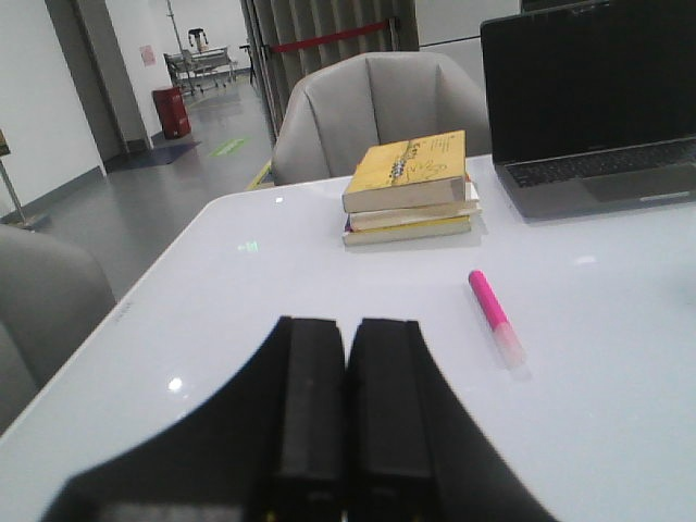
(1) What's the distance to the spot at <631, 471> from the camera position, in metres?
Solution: 0.301 metres
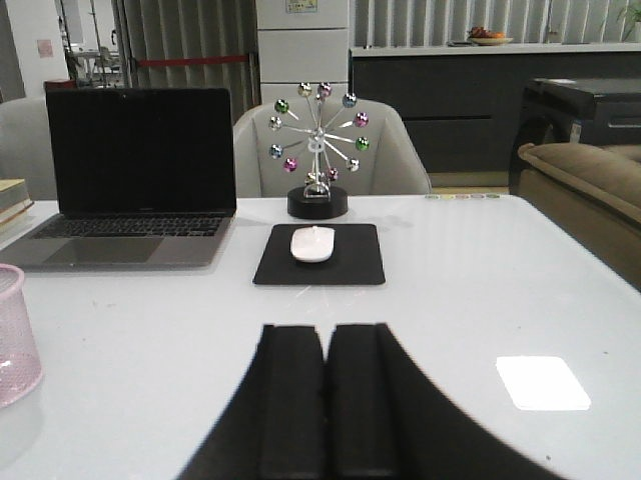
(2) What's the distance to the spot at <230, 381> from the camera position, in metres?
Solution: 0.437 metres
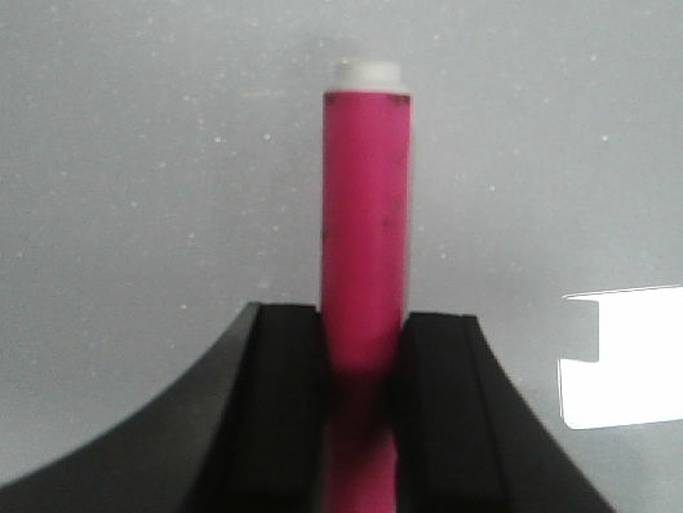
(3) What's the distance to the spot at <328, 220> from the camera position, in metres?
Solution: 0.107 metres
